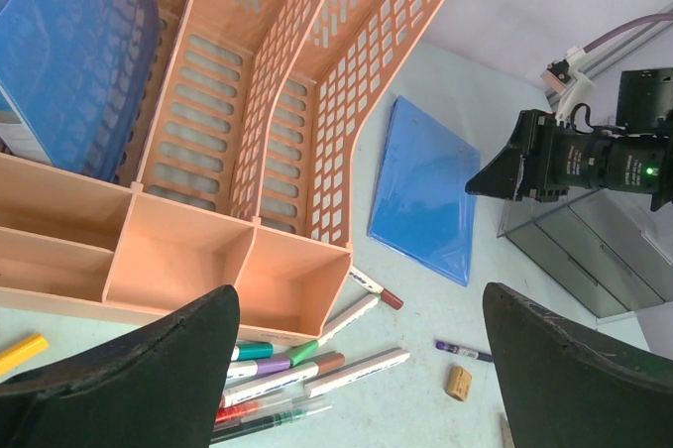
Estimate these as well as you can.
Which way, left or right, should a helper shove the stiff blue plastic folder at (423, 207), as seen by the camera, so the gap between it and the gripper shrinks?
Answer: left
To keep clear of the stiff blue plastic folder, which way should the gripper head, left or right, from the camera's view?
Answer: left
